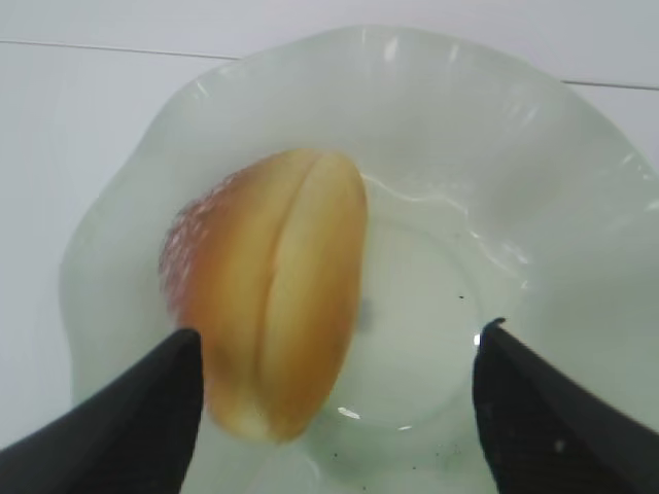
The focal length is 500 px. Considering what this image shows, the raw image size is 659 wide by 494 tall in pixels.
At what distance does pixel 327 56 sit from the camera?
0.195 m

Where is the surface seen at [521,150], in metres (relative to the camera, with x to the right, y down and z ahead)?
(0.077, -0.032, 0.205)

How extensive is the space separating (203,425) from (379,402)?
7.0cm

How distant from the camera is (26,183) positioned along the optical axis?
224mm

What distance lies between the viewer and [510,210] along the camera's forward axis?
218mm

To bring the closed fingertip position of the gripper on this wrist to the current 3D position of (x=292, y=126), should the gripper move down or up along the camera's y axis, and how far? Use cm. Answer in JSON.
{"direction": "up", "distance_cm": 7.3}

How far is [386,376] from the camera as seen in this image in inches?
8.28

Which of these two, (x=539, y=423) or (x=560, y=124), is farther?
(x=560, y=124)

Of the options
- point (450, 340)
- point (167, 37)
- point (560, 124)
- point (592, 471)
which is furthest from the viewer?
point (167, 37)

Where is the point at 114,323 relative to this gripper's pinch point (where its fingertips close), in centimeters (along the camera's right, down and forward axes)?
(-7.4, -0.1, 4.9)

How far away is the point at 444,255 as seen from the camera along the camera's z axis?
0.228m

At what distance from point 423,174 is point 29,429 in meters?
0.189

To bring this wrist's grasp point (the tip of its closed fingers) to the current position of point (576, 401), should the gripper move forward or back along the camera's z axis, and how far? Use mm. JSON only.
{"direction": "back", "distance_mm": 35}

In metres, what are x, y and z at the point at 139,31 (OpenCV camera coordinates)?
(-0.094, -0.098, 0.252)

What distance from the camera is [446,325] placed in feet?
0.716

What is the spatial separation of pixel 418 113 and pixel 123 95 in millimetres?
139

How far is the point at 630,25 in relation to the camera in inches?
10.93

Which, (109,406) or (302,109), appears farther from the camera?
(302,109)

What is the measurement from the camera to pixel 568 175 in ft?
0.645

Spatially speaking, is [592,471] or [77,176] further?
[77,176]

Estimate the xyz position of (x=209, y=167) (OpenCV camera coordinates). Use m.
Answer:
(-0.045, -0.024, 0.190)

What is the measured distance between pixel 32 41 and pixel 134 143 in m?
0.075

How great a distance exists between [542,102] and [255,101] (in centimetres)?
11.0

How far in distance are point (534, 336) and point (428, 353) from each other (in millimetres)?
45

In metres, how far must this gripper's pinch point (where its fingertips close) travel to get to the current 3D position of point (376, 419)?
0.096

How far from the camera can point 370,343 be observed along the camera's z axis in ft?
0.701

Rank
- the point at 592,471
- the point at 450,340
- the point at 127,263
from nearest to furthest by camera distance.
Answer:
the point at 592,471
the point at 127,263
the point at 450,340
